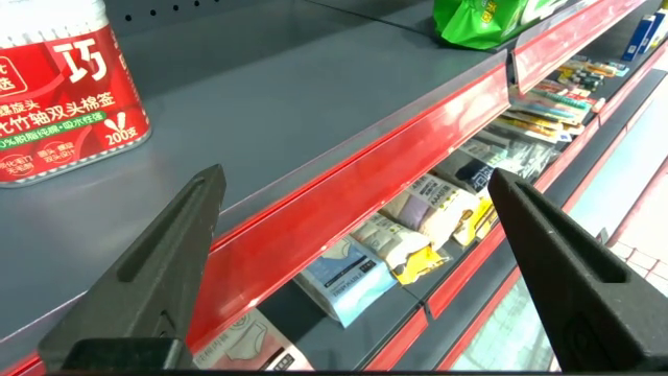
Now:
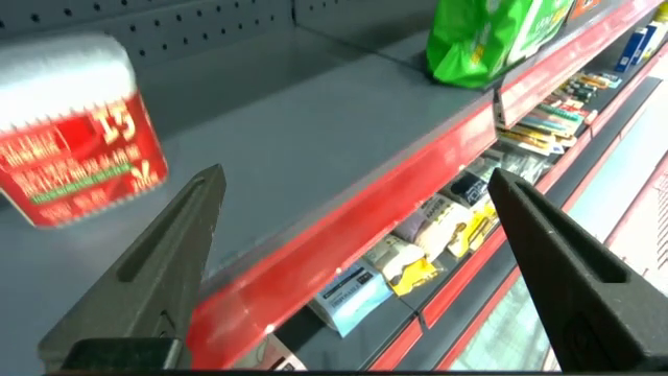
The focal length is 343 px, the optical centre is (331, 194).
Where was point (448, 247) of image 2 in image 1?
[453, 235]
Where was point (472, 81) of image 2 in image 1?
[483, 42]
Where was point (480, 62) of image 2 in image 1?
[492, 20]
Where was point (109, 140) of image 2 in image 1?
[74, 80]
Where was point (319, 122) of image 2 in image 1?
[318, 82]
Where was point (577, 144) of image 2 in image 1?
[584, 135]
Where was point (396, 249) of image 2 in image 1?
[399, 236]
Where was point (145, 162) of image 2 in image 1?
[121, 112]
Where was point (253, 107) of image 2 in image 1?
[246, 69]
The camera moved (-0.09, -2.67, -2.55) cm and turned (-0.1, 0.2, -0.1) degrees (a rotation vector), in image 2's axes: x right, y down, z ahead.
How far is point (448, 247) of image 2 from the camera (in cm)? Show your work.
Match in image 1: (453, 235)
Lens distortion: small
Without the rotation = (453, 235) rotated by (0.1, -0.2, 0.1) degrees = (452, 235)
Shift in y = 235 - 247 = -12 px
Pixels from centre = 235 - 194 = 41 px
Depth = (focal length × move down - pixels from centre × move ahead) / shift = (343 × (-2.67) - 41 × (-2.55)) / (-12) = (-915.81 - (-104.55)) / (-12) = -811.26 / (-12) = 67.6 cm
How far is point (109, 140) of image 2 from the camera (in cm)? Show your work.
Match in image 1: (74, 80)
Lens distortion: small
Without the rotation = (74, 80) rotated by (0.1, -0.2, 0.1) degrees = (72, 79)
Shift in y = 79 - 140 = -61 px
Pixels from centre = 79 - 194 = -115 px
Depth = (focal length × move down - pixels from centre × move ahead) / shift = (343 × (-2.67) - (-115) × (-2.55)) / (-61) = (-915.81 - 293.25) / (-61) = -1209.06 / (-61) = 19.8 cm
